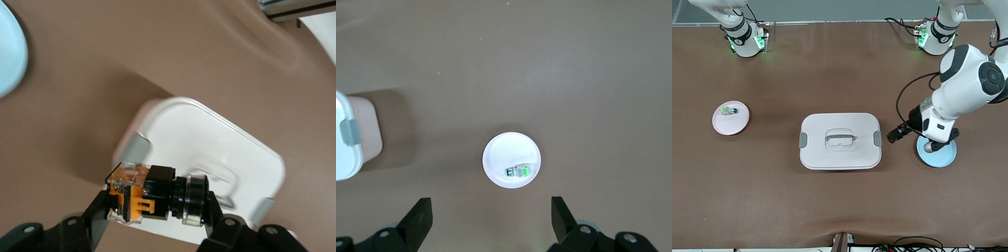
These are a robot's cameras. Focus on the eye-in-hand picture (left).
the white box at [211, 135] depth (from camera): 342 mm
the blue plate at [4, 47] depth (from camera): 344 mm
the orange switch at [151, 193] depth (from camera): 135 mm
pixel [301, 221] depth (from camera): 769 mm
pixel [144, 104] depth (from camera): 453 mm
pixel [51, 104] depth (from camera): 397 mm
